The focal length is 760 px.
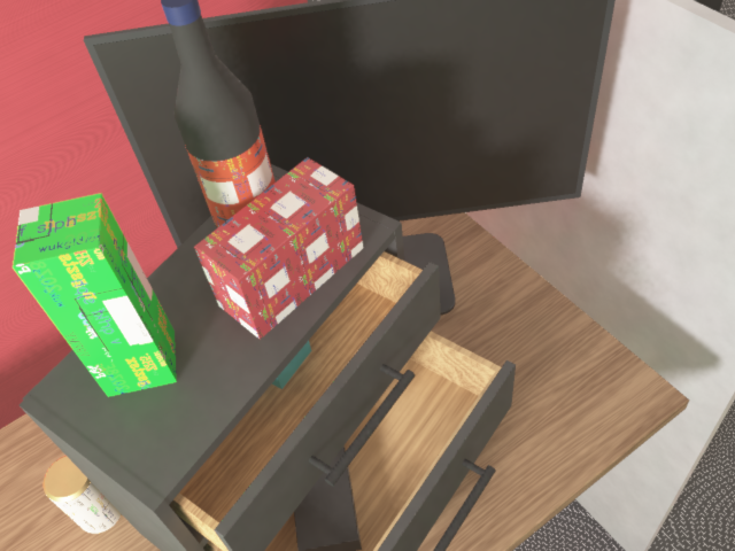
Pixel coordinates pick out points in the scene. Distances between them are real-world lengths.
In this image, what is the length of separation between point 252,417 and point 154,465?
0.547 feet

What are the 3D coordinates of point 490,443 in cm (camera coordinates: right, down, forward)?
(17.3, 23.6, 107.4)

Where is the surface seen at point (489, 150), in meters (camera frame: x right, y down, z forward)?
(0.168, -0.172, 1.055)

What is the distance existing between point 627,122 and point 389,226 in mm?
437

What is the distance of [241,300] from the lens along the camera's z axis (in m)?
0.729

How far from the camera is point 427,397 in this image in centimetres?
97.7

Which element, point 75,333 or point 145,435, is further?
point 145,435

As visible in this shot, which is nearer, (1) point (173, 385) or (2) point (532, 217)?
(1) point (173, 385)

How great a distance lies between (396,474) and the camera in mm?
917

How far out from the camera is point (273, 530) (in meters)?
0.756

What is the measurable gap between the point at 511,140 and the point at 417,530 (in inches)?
20.84

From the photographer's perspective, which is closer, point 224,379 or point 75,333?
point 75,333

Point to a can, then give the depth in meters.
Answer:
(79, 497), 0.958 meters

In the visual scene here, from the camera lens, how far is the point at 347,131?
100.5 centimetres

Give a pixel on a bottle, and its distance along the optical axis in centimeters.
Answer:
(216,118), 69.0 centimeters

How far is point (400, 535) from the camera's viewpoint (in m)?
0.772

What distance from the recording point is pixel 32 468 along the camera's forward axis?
1115mm

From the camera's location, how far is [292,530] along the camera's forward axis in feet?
2.906

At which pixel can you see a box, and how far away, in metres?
(281,246), 0.720 metres

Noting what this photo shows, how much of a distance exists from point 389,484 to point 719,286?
563 mm
